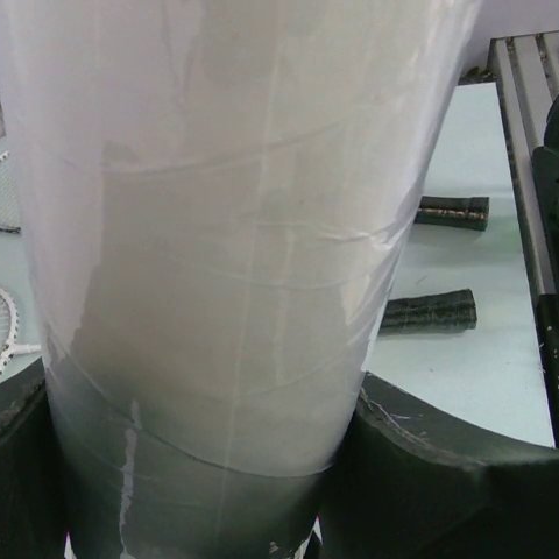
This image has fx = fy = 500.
How far does the white tube sit from the gripper fingertips?
10.4 centimetres.
Report the distance the handle @ (x=452, y=212) lies ahead of the fingertips along the gripper's heading.
24.2 centimetres.
distance left right from fingers to the handle @ (x=452, y=212)?
Right: 21.8 centimetres.
